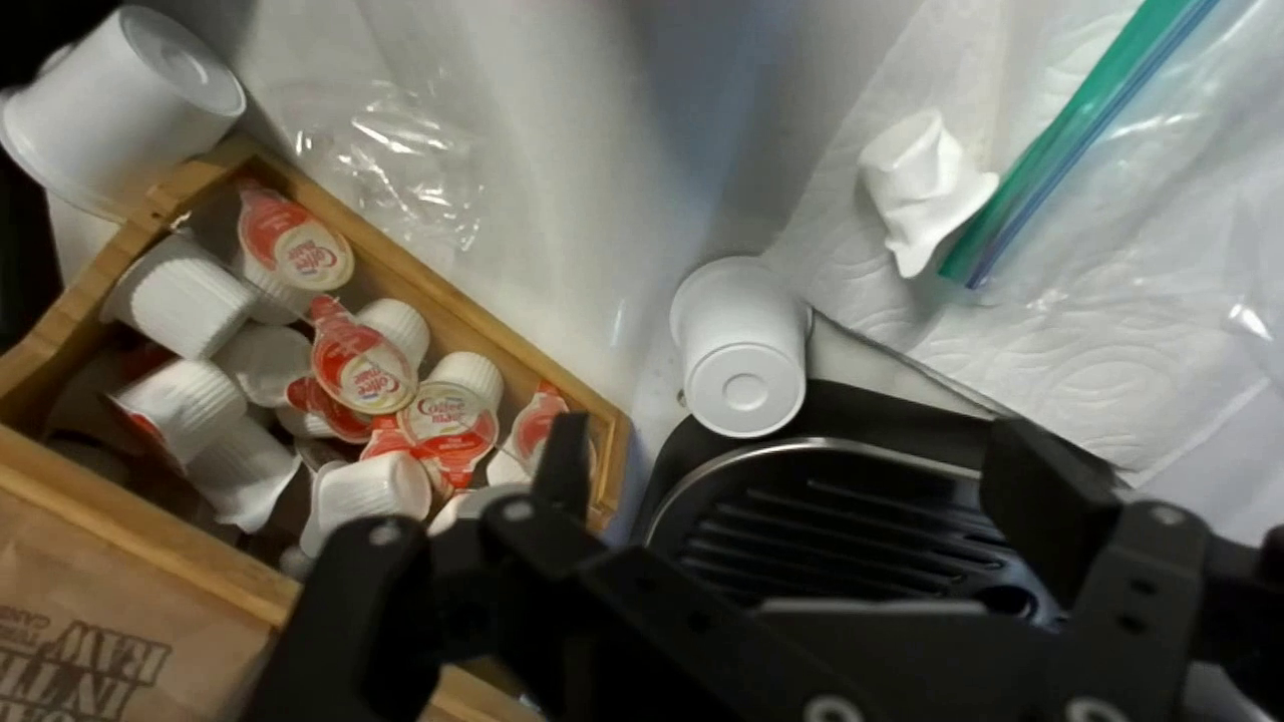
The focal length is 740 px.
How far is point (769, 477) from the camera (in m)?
0.25
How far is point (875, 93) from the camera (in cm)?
21.7
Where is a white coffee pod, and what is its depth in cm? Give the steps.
Pixel: (265, 357)
Edge pixels: (241, 388), (298, 331)
Size in the image = sqrt((298 - 241)^2 + (388 - 331)^2) = 81 px
True size: about 2.4 cm
Distance = focal length * true size / size in the image = 740 * 2.4 / 81 = 21.9 cm
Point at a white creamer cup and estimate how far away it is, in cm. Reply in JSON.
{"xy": [737, 317], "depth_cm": 22.4}
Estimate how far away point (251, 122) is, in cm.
23.6
